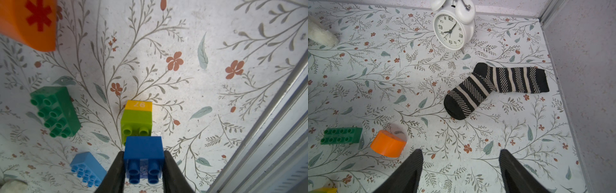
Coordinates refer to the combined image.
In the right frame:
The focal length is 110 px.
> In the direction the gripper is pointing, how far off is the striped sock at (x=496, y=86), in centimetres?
Approximately 22.1 centimetres.
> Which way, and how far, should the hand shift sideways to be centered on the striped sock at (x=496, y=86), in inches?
3.9 inches right.
